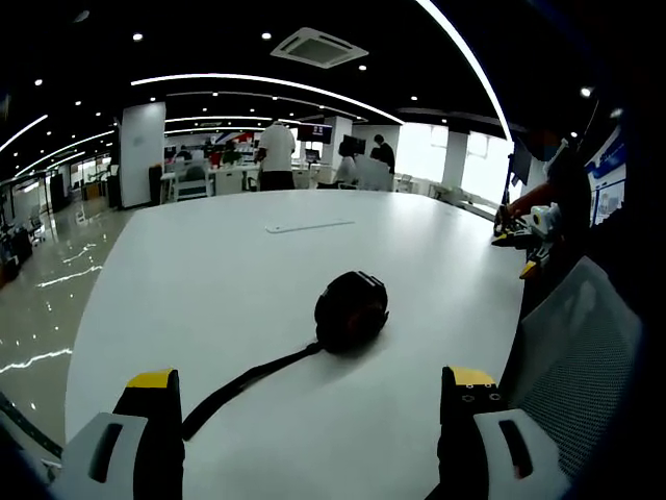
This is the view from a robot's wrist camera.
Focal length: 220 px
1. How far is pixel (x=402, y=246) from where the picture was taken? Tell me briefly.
Pixel (x=402, y=246) appears at a camera distance of 58.0 cm.
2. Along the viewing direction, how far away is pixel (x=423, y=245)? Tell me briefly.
Along the camera's viewing axis, pixel (x=423, y=245) is 60.6 cm out.
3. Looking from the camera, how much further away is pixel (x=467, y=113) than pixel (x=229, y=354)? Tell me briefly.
Pixel (x=467, y=113) is farther from the camera than pixel (x=229, y=354) by 325.0 cm.
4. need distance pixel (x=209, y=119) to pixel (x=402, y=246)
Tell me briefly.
Between pixel (x=209, y=119) and pixel (x=402, y=246), the distance is 747.9 cm.
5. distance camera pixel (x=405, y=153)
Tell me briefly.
The distance from the camera to pixel (x=405, y=153) is 595.4 cm.
